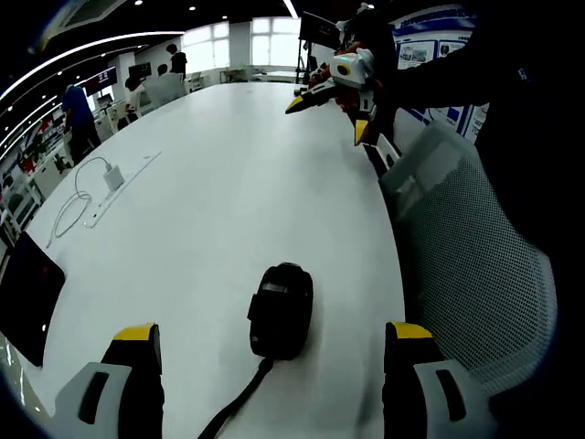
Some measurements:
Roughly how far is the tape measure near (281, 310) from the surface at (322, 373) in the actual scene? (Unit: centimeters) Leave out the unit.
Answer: 10.9
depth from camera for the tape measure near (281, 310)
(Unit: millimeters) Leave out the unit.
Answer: 132
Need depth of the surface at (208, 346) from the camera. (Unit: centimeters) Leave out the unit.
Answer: 17.8
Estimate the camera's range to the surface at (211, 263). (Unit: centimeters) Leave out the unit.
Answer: 24.5
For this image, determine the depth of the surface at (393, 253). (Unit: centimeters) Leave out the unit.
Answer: 26.5
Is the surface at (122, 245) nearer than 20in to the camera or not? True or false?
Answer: True.
